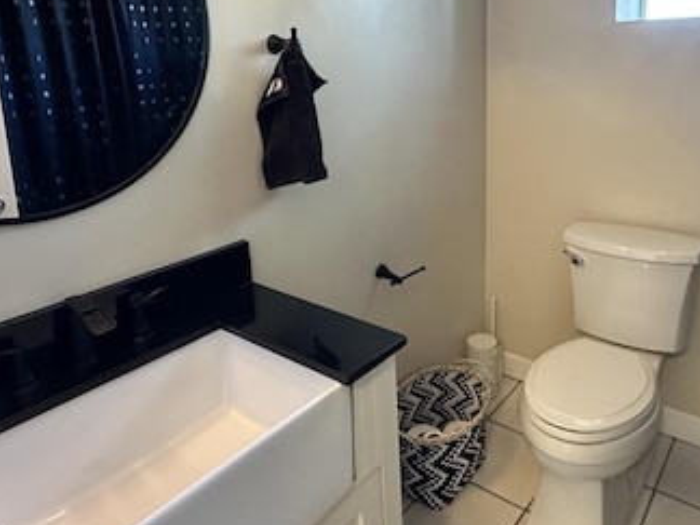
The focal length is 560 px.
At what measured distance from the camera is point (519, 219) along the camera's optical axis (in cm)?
215

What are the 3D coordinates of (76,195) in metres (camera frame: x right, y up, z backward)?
(-0.53, 0.14, -1.15)

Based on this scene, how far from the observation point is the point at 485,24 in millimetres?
1952

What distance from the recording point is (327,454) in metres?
1.05

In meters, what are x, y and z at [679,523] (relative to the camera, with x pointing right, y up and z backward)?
(1.00, -0.77, -1.72)

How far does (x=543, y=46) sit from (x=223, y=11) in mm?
1172

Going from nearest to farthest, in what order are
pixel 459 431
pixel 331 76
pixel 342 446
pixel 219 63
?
pixel 342 446 → pixel 219 63 → pixel 331 76 → pixel 459 431

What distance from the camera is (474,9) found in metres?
1.89

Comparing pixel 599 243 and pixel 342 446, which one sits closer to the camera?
pixel 342 446

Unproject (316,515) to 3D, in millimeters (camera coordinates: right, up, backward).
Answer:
(-47, -421, -1059)

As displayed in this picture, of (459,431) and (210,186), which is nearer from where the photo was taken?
(210,186)

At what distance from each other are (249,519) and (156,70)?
2.87 ft

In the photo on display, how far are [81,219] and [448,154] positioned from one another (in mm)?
1221

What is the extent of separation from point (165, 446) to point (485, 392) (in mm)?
1171

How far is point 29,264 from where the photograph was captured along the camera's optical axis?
1.14m

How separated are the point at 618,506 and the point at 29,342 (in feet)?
5.26

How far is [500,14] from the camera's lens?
1909 mm

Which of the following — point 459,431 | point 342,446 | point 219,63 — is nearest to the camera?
point 342,446

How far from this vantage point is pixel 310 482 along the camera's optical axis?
1022 millimetres

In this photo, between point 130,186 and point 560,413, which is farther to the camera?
point 560,413

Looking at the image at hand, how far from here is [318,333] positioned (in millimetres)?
1213

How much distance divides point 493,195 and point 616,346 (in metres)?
0.74

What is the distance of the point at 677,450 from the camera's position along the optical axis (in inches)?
78.3
